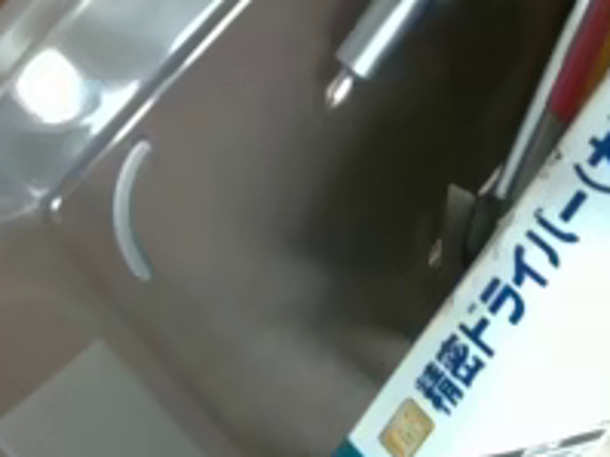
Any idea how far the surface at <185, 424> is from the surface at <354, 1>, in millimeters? Around 119mm.
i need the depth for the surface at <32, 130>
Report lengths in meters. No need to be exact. Around 0.24m.
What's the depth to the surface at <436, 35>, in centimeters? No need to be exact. Around 26cm.
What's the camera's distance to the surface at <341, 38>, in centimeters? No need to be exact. Around 26cm.
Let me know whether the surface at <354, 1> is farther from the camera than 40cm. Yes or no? No.
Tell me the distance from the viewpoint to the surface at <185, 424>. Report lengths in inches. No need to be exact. Around 10in.
